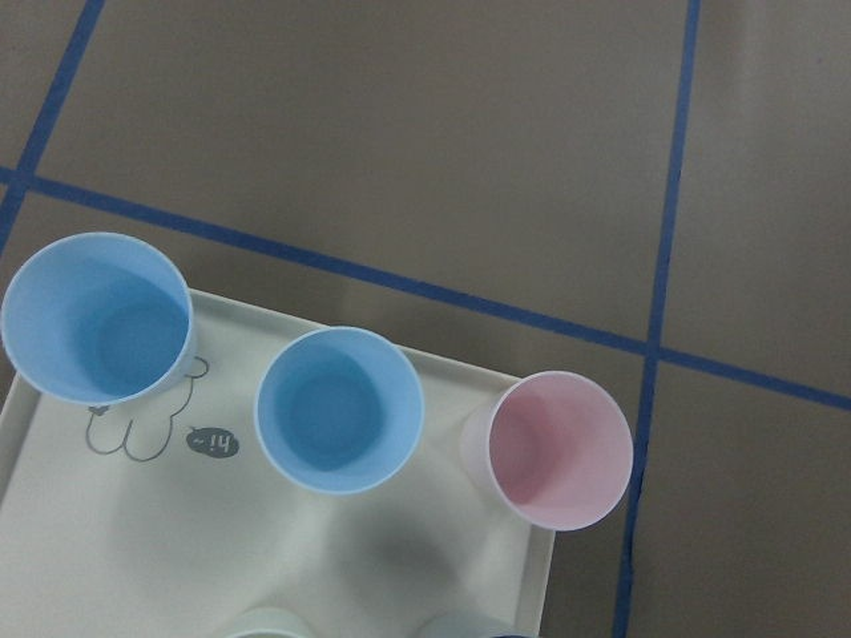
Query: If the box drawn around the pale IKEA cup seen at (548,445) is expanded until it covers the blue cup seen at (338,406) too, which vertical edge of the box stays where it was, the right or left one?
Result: Right
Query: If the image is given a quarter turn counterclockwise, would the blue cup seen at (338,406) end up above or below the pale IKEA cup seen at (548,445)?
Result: Below
